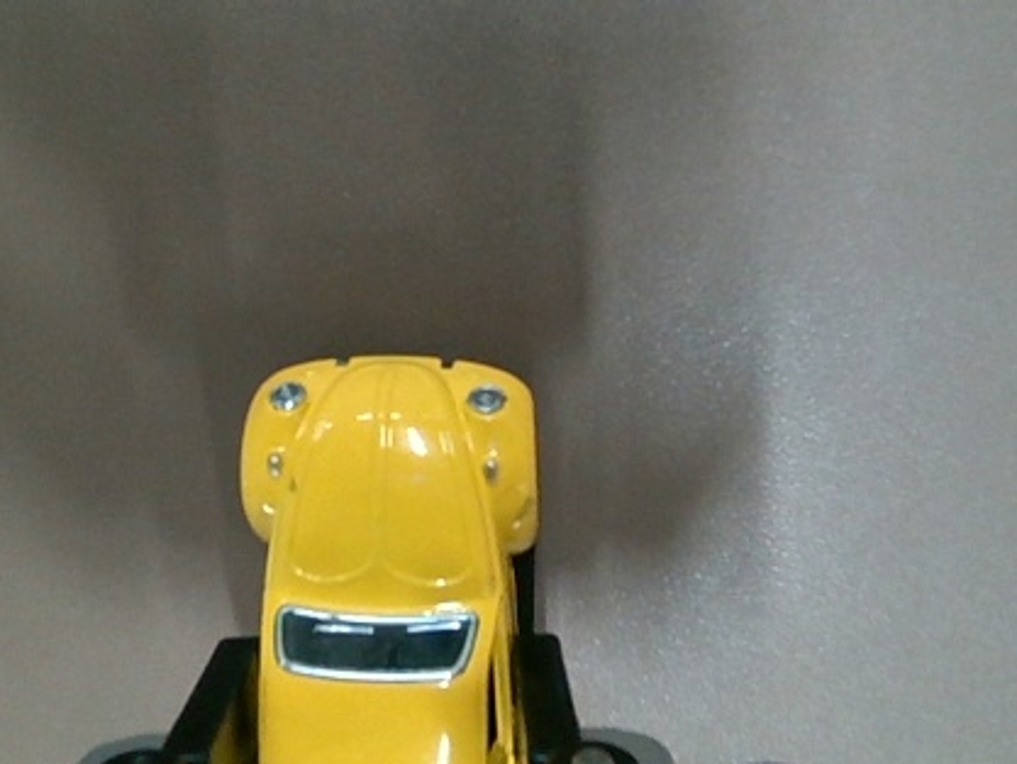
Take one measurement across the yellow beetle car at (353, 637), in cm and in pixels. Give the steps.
Real span ≈ 3.4 cm
Endpoints: (262, 637), (510, 637)
Apparent span = 510 − 262 = 248 px
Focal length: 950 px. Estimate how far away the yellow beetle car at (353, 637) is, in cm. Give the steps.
Depth = focal length × real span ÷ apparent span = 950 × 3.4 ÷ 248 = 13.0 cm
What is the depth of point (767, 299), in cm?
15.0
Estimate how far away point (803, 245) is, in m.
0.148
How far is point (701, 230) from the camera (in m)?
0.149
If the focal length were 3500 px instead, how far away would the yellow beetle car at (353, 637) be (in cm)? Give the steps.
Depth = focal length × real span ÷ apparent span = 3500 × 3.4 ÷ 248 = 48.0 cm
